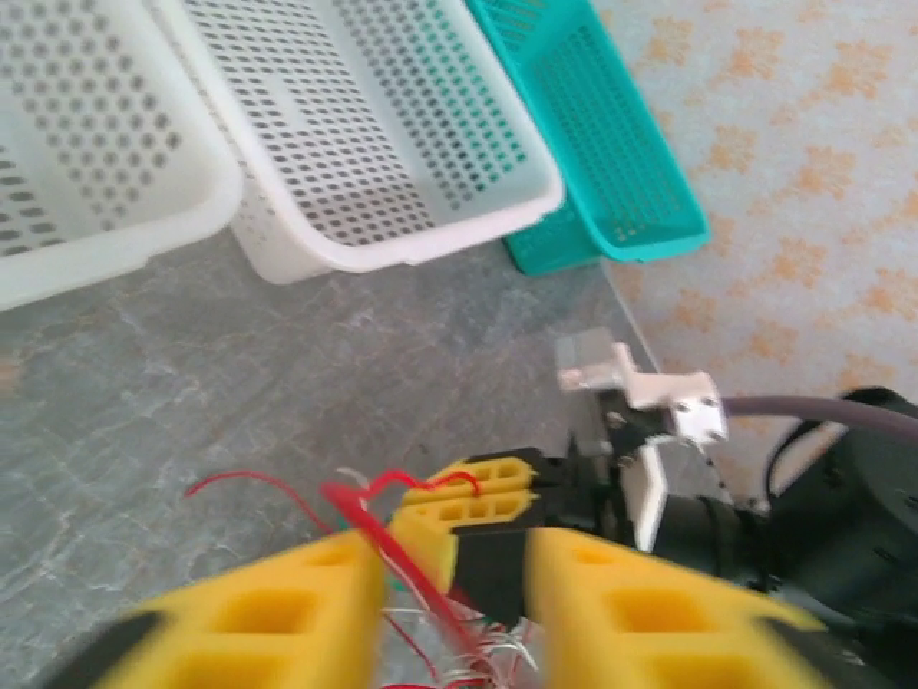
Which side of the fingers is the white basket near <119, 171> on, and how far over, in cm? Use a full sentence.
The off-center distance of the white basket near <119, 171> from the gripper centerline is 17.4 cm left.
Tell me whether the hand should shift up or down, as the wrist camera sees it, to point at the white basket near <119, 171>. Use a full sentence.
To be aimed dead at the white basket near <119, 171>, I should move in my camera view up.
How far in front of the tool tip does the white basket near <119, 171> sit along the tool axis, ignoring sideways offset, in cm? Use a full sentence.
To be level with the white basket near <119, 171>, the gripper must still advance 22.3 cm.
